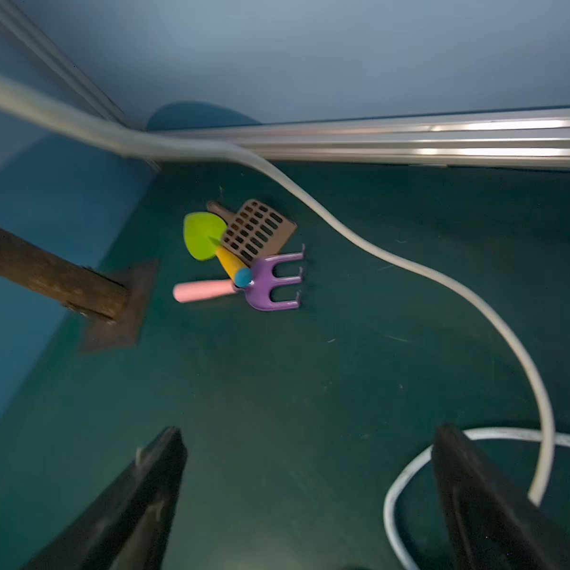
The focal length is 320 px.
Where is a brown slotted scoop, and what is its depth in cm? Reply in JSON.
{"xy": [259, 228], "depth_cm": 45.5}
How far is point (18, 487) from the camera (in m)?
0.474
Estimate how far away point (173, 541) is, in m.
0.330
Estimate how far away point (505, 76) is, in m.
0.285
